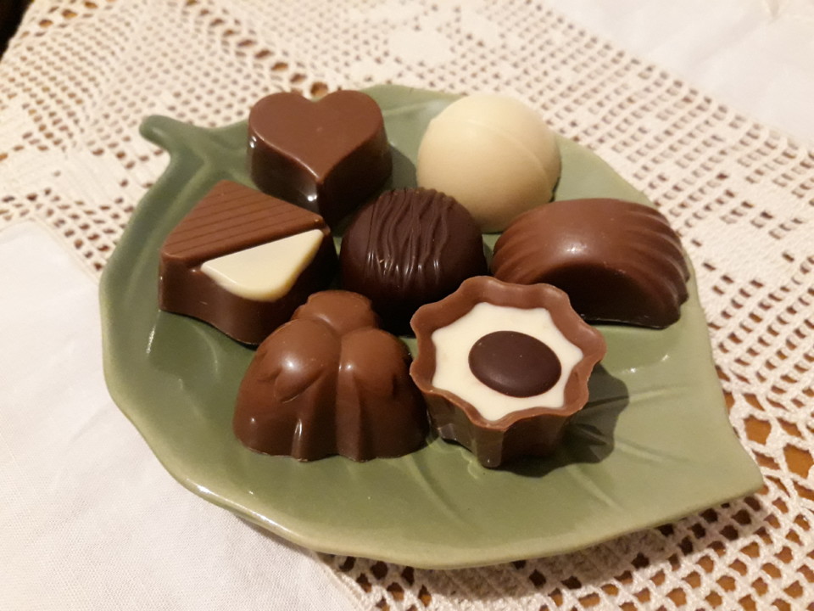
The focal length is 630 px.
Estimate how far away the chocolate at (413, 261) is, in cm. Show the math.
Endpoints: (344, 289), (457, 202)
True size ≈ 2.8 cm
Size in the image = √((457 - 344)² + (289 - 202)²) = 143 px
Distance = focal length × true size / size in the image = 630 × 2.8 / 143 = 12.3 cm
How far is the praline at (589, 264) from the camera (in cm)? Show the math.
Endpoints: (493, 252), (689, 271)
True size ≈ 3.9 cm
Size in the image = √((689 - 493)² + (271 - 252)²) = 197 px
Distance = focal length × true size / size in the image = 630 × 3.9 / 197 = 12.5 cm
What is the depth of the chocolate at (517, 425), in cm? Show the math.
Endpoints: (412, 360), (602, 359)
True size ≈ 3.1 cm
Size in the image = √((602 - 412)² + (360 - 359)²) = 190 px
Distance = focal length × true size / size in the image = 630 × 3.1 / 190 = 10.3 cm
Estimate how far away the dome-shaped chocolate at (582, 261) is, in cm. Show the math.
Endpoints: (492, 256), (690, 273)
True size ≈ 3.9 cm
Size in the image = √((690 - 492)² + (273 - 256)²) = 199 px
Distance = focal length × true size / size in the image = 630 × 3.9 / 199 = 12.3 cm
